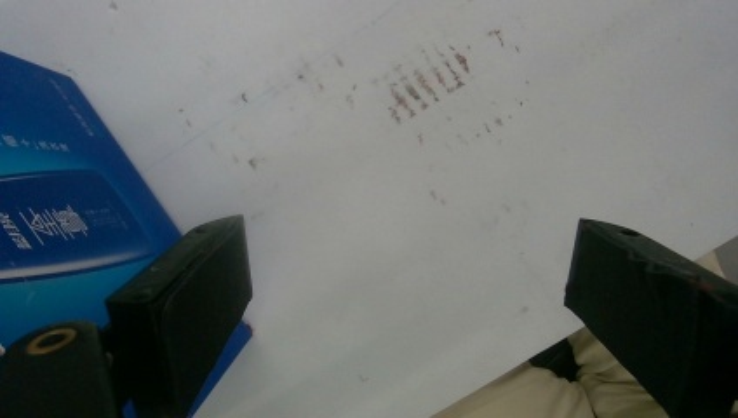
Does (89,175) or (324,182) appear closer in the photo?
(89,175)

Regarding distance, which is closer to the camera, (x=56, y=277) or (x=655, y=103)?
(x=56, y=277)

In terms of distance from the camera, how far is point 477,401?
1.201ft

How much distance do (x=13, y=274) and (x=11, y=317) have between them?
0.068 feet

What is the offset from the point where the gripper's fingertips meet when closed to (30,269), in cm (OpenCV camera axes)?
(-16.0, 1.9, 5.2)

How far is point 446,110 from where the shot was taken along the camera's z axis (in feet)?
0.979

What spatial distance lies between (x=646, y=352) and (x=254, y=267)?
28.0cm

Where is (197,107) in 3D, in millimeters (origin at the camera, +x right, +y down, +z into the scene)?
(-135, -80, 295)

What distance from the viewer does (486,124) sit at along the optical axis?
0.300 m

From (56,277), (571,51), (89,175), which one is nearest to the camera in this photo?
(56,277)

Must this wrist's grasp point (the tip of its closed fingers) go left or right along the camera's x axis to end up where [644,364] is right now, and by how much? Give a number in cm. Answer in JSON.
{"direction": "right", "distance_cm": 4.4}

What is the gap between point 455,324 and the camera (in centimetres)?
31.6

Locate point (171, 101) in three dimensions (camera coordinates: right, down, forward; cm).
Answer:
(-15.6, -8.4, 29.5)

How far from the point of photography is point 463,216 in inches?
12.09

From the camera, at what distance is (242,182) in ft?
0.991

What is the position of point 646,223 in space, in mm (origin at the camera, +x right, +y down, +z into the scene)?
(228, 12, 310)

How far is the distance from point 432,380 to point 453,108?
0.742ft

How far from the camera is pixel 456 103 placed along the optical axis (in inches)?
11.73

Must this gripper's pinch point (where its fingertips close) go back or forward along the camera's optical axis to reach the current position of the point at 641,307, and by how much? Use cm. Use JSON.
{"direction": "back", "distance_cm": 4.1}

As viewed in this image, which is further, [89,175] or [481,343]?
[481,343]

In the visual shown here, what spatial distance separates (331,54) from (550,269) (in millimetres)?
248

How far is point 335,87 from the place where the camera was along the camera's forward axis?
295 millimetres

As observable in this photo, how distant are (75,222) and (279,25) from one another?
0.636 feet

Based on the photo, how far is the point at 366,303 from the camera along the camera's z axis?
313 mm

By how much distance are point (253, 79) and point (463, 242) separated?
0.696 ft

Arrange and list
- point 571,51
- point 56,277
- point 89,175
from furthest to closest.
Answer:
point 571,51 > point 89,175 > point 56,277

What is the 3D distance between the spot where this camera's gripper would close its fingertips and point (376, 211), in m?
0.192
